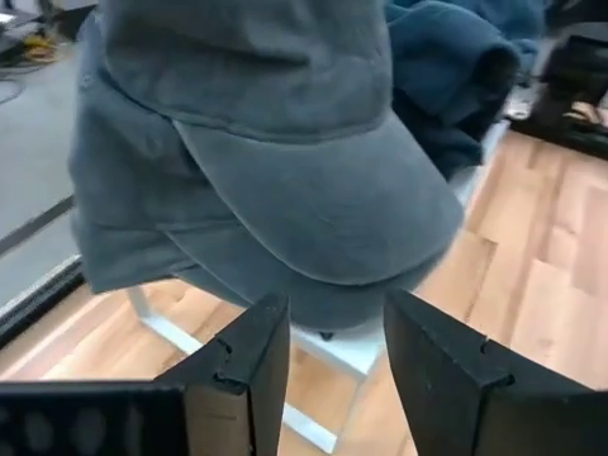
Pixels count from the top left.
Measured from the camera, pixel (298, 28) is 20.3cm away.
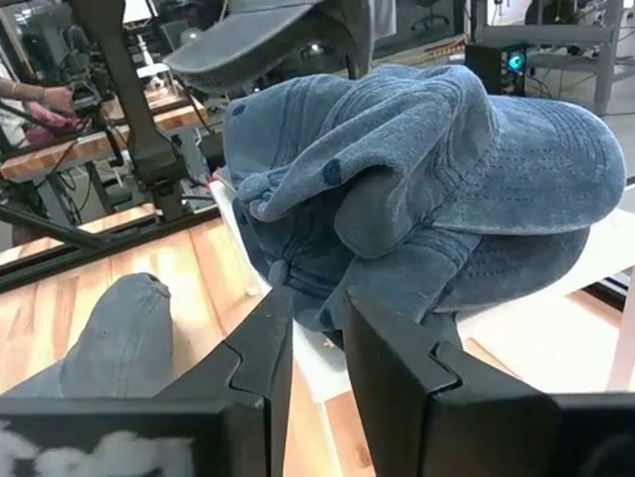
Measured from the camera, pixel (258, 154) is 24.1cm away.
